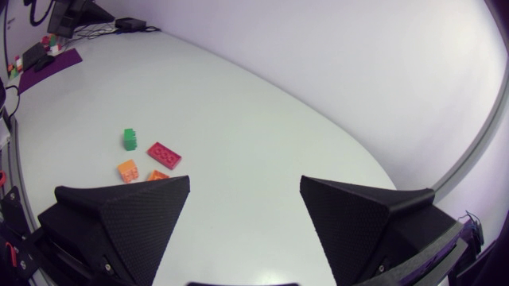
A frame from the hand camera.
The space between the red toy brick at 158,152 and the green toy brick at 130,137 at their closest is 1.0 inches.
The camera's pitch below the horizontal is 41 deg.
